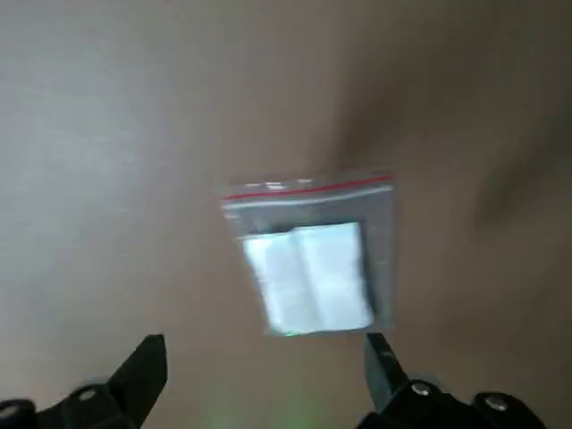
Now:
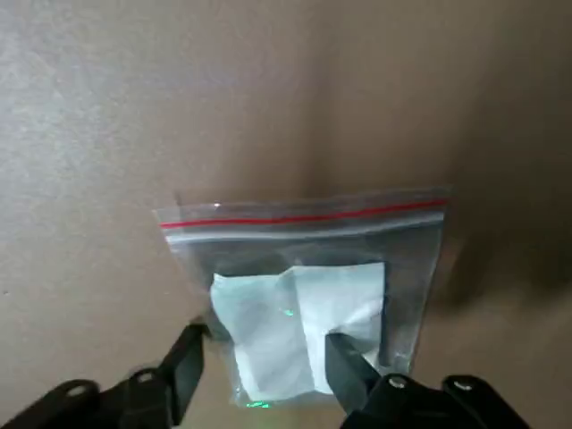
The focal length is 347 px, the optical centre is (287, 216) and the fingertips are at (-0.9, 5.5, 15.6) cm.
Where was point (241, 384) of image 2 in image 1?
[274, 317]
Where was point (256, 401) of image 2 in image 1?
[287, 333]
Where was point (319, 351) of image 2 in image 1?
[322, 292]
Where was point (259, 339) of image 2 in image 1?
[280, 281]
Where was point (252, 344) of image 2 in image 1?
[276, 285]
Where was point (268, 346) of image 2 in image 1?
[287, 286]
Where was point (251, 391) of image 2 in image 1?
[282, 324]
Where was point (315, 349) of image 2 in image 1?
[318, 289]
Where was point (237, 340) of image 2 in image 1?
[267, 281]
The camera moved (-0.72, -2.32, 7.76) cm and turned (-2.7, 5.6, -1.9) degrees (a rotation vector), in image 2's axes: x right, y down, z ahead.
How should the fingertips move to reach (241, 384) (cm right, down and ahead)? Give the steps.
Same point in image 1: (274, 317)
Lens distortion: small
Corrected for the turn = (274, 317) rotated by (2.7, -5.6, 1.9) degrees = (237, 299)
Disparity in y = 299 − 384 = -85 px
Pixels from centre = 299 − 216 = 83 px
Depth = (focal length × move down − pixels from centre × move ahead) / disparity = (347 × (-2.32) − 83 × 7.76) / (-85) = (-805.04 − 644.08) / (-85) = -1449.12 / (-85) = 17.0 cm
Right of the camera = (x − centre x) × depth / focal length = (241 − 287) × 17.0 / 347 = -2.3 cm
Down from the camera = (y − centre y) × depth / focal length = (384 − 216) × 17.0 / 347 = 8.2 cm
Offset = (right, down, depth) − fingertips = (-2.3, 8.2, 17.0) − (-0.9, 5.5, 15.6) = (-1.4, 2.7, 1.4) cm
If I closed now, would that point be between the fingertips? no
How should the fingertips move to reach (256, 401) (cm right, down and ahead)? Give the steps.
Same point in image 1: (287, 333)
Lens distortion: small
Corrected for the turn = (287, 333) rotated by (2.7, -5.6, 1.9) degrees = (250, 315)
Disparity in y = 315 − 401 = -86 px
Pixels from centre = 315 − 216 = 99 px
Depth = (focal length × move down − pixels from centre × move ahead) / disparity = (347 × (-2.32) − 99 × 7.76) / (-86) = (-805.04 − 768.24) / (-86) = -1573.28 / (-86) = 18.3 cm
Right of the camera ≈ -1.7 cm
Down from the camera ≈ 9.9 cm
Offset = (right, down, depth) − fingertips = (-1.7, 9.9, 18.3) − (-0.9, 5.5, 15.6) = (-0.8, 4.4, 2.7) cm
If I closed now, would that point be between the fingertips? no
